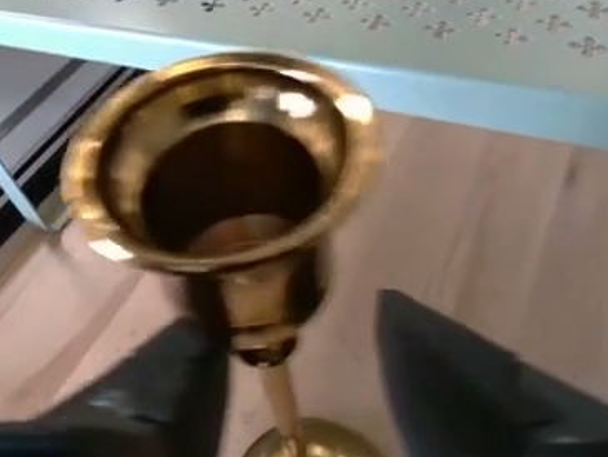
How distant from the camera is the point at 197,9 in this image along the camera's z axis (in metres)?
0.157

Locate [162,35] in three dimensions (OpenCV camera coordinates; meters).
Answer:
(-0.040, -0.054, 0.148)

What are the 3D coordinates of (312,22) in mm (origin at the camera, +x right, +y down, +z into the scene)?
(2, -55, 146)

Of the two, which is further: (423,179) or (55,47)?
(423,179)

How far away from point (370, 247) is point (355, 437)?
3.93 inches

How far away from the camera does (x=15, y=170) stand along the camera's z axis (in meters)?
0.310

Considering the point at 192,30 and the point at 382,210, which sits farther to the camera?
the point at 382,210

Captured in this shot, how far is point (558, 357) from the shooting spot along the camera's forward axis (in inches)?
9.39

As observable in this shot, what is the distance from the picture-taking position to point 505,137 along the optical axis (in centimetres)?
32.3

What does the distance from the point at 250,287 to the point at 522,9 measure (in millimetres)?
113

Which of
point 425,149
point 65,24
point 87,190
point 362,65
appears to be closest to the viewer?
point 87,190

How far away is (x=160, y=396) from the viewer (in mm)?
62

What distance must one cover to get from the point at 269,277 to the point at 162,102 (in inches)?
1.15

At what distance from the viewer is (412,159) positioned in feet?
1.053

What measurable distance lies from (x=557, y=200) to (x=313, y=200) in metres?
0.252

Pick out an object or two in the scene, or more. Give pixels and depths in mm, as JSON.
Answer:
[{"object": "shiny gold stemmed candle holder", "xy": [219, 190], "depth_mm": 80}]

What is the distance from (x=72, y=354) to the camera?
10.20 inches

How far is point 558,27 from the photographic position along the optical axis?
13.3 centimetres
